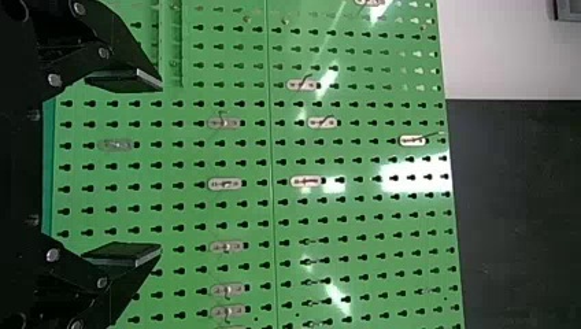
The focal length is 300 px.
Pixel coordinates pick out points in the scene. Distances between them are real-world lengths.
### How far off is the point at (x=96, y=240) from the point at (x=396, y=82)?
942 mm

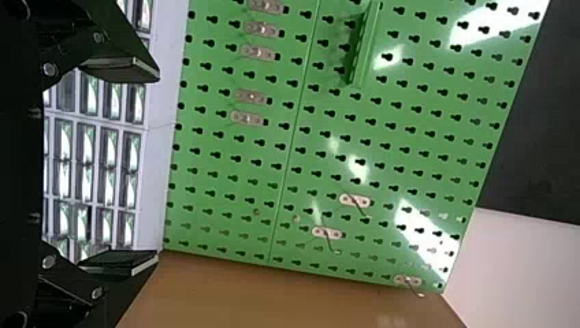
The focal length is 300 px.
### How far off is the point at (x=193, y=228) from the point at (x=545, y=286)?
1228 mm

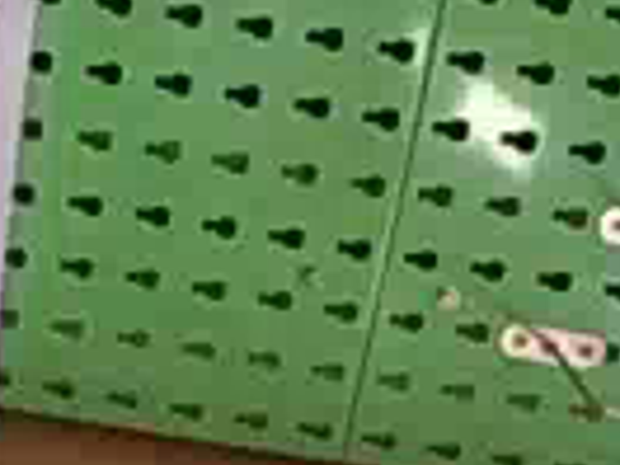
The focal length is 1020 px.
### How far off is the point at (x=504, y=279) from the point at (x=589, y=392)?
125 mm

